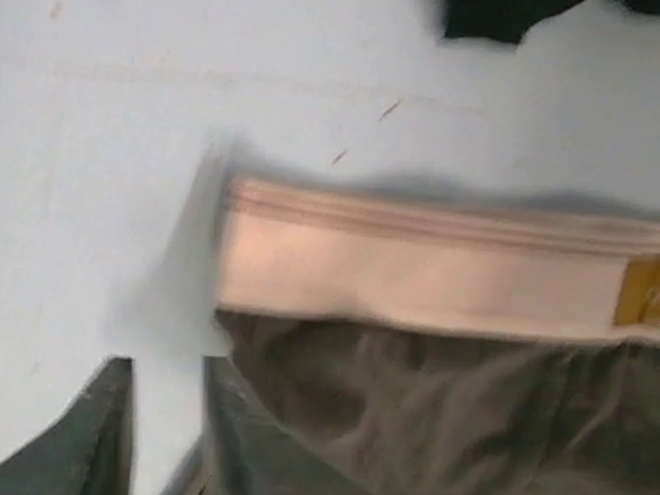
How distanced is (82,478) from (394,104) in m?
0.164

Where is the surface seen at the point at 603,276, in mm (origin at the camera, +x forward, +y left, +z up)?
(271, -86, -10)

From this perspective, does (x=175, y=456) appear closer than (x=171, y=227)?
No

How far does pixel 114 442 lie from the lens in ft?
0.316

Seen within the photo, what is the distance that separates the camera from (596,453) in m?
0.284

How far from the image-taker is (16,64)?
0.598ft

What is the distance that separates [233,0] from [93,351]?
0.344 feet

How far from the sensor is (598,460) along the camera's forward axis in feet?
0.934

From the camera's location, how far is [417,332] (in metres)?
0.247

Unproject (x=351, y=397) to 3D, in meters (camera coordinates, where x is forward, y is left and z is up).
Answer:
(0.245, -0.006, -0.047)

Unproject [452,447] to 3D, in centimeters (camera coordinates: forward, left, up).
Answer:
(26.7, -3.9, -6.7)

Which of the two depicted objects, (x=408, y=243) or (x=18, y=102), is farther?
(x=408, y=243)

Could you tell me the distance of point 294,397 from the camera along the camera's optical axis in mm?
237

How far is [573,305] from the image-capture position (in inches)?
10.69

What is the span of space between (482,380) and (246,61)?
131mm

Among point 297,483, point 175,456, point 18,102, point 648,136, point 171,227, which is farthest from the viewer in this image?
point 648,136

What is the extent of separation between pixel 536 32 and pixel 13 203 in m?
0.154

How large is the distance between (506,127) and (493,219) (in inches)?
1.11

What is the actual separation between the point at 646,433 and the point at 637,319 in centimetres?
4.4

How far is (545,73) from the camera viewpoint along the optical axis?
24.0 centimetres

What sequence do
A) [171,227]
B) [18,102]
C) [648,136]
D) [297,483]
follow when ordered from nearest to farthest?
[297,483] → [18,102] → [171,227] → [648,136]

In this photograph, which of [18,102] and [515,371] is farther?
[515,371]

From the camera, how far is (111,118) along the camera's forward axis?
0.196m
